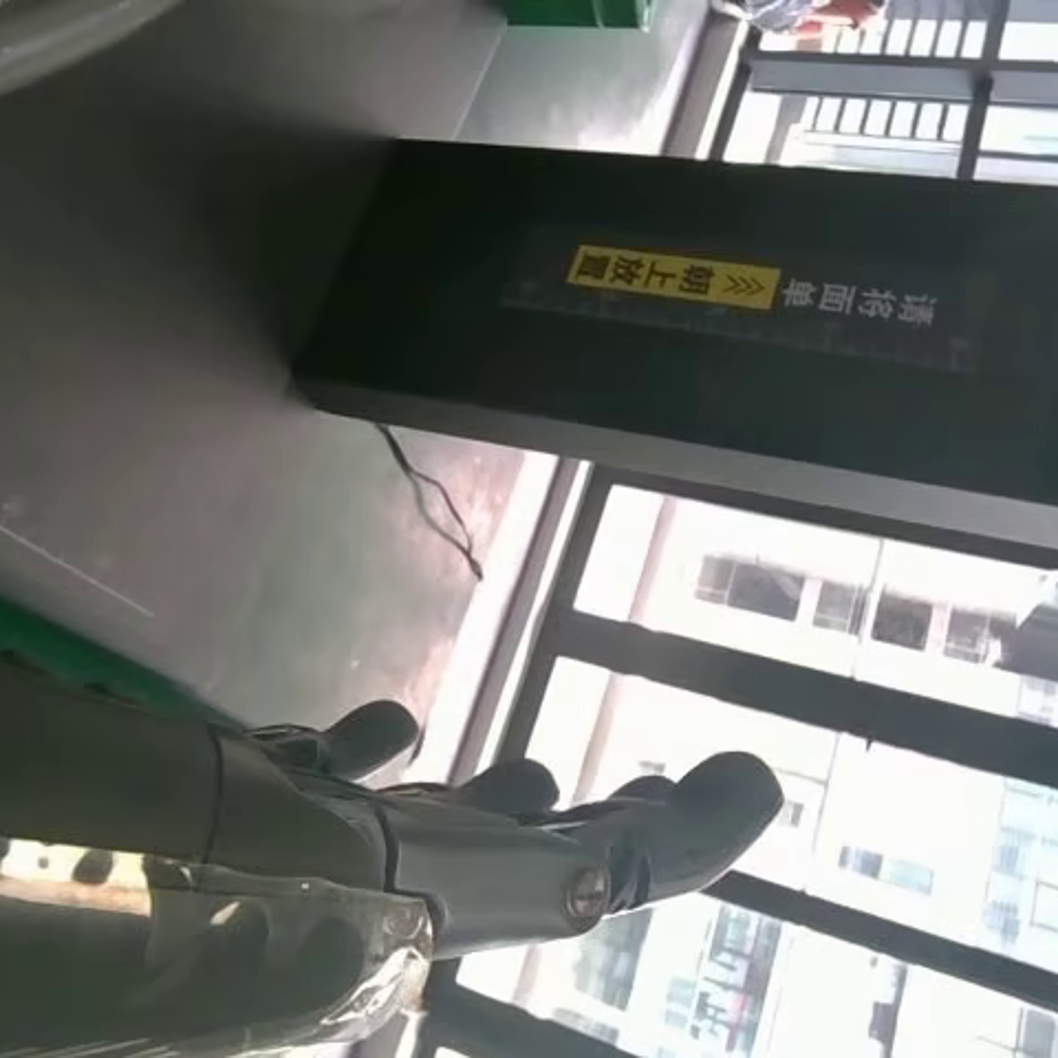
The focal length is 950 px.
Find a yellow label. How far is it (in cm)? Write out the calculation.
Location: (673, 276)
Edge pixels: (570, 263), (776, 290)
Apparent span = sqrt((776 - 570)^2 + (290 - 263)^2) = 208 px
Real span: about 9.1 cm
Depth = focal length * real span / apparent span = 950 * 9.1 / 208 = 41.6 cm
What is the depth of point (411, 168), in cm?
47.0
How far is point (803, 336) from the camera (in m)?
0.377
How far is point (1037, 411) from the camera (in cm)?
34.0
